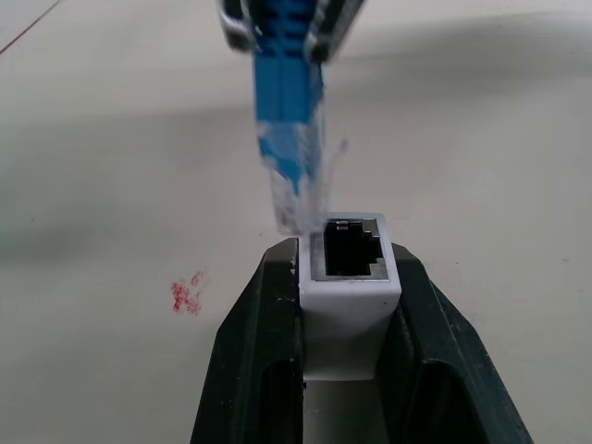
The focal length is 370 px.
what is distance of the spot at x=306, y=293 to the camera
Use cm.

6.6 centimetres.

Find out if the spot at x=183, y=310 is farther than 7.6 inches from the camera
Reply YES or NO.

NO.

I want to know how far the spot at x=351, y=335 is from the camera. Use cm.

7.3 centimetres.

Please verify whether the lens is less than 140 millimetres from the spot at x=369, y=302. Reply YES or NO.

YES.

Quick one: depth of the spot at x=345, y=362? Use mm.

78 millimetres.

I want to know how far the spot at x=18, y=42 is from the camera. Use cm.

24.6 centimetres.

